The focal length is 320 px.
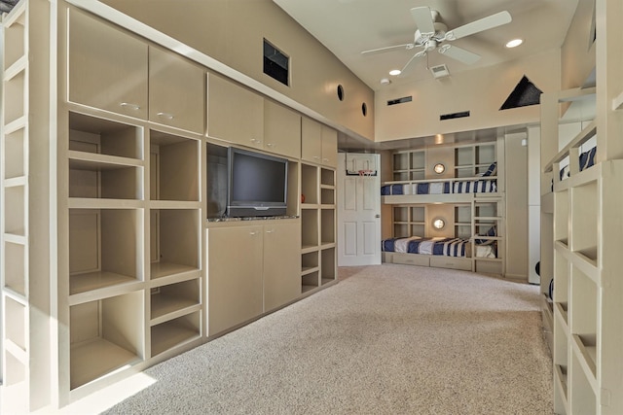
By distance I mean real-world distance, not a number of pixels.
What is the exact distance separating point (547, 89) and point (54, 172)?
5.26 m

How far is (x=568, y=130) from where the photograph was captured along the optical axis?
4012 millimetres

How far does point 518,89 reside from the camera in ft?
14.4

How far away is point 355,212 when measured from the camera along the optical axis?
19.3 feet

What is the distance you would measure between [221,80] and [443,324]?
2.87m

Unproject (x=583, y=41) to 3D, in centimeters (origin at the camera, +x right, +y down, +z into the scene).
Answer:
(258, -158, 304)

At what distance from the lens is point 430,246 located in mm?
5793

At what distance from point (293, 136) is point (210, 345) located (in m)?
2.25

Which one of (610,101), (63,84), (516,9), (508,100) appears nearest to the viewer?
(610,101)

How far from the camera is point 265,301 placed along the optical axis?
10.3ft

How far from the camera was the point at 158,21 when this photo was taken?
2.04 metres

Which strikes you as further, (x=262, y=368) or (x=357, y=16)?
(x=357, y=16)

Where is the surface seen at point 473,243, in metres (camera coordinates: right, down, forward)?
(2.73, 0.61, 5.40)

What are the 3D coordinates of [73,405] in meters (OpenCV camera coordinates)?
(-1.29, 1.07, 1.74)

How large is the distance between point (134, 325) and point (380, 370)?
5.40 feet

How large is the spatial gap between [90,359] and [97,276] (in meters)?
0.53

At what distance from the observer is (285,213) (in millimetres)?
3564

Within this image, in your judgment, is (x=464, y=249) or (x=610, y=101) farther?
(x=464, y=249)

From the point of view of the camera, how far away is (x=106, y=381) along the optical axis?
6.23 ft

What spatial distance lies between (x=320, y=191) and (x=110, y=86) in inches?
107

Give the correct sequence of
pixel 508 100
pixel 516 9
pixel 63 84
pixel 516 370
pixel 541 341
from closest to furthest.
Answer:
pixel 63 84, pixel 516 370, pixel 541 341, pixel 516 9, pixel 508 100

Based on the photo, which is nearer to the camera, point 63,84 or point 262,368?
point 63,84

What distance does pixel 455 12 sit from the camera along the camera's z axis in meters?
3.25
